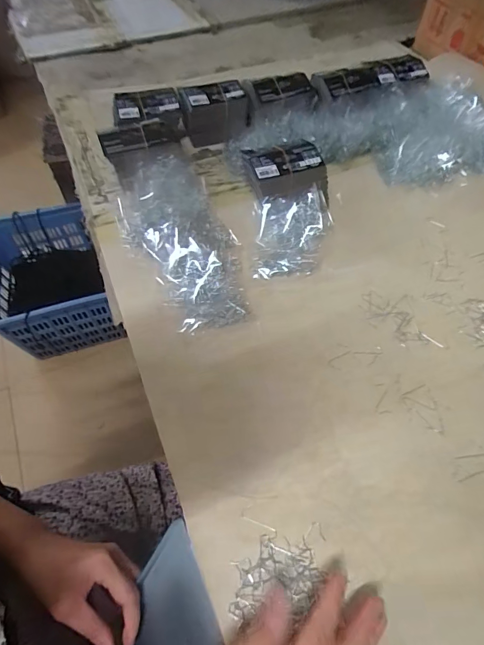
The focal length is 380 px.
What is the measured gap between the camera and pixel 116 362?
1.193 metres

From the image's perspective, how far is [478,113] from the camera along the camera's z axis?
604mm

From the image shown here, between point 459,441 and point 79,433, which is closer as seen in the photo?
point 459,441

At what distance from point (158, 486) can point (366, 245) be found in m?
0.446

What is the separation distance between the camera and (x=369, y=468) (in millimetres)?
362

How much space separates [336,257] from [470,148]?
284mm

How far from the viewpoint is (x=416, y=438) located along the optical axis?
1.238 feet

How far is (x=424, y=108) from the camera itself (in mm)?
608

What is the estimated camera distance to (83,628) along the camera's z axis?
0.334 meters

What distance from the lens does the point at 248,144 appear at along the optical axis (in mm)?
585

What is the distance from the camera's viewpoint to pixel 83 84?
2.596 ft

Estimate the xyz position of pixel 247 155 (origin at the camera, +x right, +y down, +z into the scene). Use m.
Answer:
(0.008, -0.237, 0.534)

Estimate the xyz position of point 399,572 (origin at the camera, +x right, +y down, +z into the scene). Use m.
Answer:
(0.130, 0.207, 0.317)

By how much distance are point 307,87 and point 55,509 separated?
0.727 metres

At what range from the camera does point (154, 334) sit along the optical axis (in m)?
0.440

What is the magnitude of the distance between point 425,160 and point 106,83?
2.086 ft

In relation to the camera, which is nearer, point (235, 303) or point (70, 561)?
point (70, 561)

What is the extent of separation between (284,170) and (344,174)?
0.160m

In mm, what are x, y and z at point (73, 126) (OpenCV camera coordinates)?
(-303, -352, 673)

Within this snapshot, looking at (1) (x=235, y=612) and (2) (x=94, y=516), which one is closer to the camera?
(1) (x=235, y=612)

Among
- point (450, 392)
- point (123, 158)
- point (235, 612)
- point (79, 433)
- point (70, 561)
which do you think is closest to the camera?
point (235, 612)

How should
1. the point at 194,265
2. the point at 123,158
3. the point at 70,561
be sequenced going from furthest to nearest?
1. the point at 123,158
2. the point at 194,265
3. the point at 70,561

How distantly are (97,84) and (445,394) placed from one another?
85.2 centimetres
